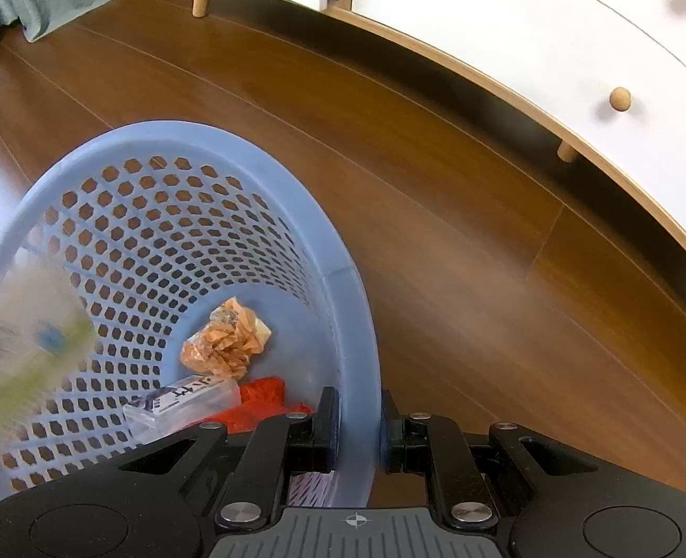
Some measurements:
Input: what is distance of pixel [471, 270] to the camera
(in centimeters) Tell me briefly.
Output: The camera is separated from pixel [471, 270] by 40.3 cm.
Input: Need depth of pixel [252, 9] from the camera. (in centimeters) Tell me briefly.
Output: From the viewpoint of this photo, pixel [252, 9] is 58.7 cm away.
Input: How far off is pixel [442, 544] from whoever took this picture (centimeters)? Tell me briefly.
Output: Pixel [442, 544] is at a depth of 4.9 cm.
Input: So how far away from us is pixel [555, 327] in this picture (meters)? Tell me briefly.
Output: Pixel [555, 327] appears at a camera distance of 0.383 m.
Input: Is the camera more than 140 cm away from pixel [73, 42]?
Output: No.
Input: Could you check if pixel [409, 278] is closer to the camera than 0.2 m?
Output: No.
